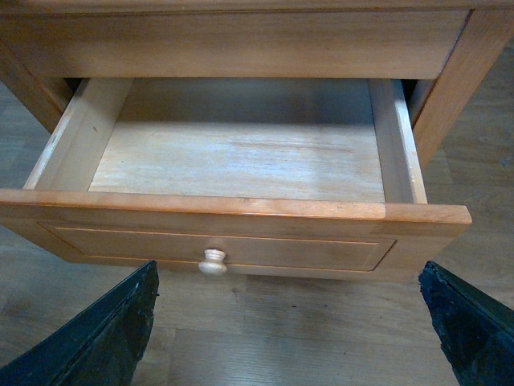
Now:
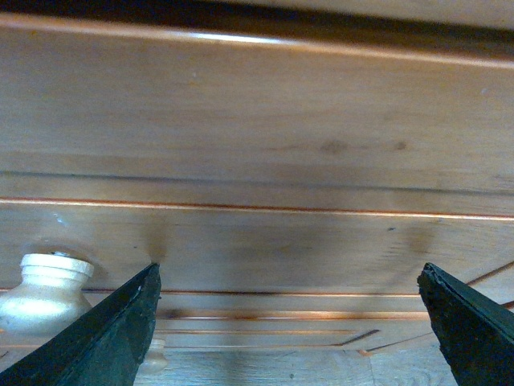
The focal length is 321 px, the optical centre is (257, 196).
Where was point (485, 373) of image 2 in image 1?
on the gripper
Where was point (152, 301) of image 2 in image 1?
on the gripper
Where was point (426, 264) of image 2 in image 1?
on the gripper
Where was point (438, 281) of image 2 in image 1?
on the gripper
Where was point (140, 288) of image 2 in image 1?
on the gripper
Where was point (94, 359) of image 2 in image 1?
on the gripper
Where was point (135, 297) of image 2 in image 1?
on the gripper
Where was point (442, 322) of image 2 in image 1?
on the gripper
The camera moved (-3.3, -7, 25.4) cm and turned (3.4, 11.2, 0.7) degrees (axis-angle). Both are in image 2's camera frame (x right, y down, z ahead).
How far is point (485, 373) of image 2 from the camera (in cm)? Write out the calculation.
Match in image 1: it moves with the camera, so can't triangulate
Depth ≈ 7.4 cm
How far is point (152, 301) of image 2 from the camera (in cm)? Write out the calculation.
Match in image 1: it moves with the camera, so can't triangulate
Depth ≈ 9.0 cm
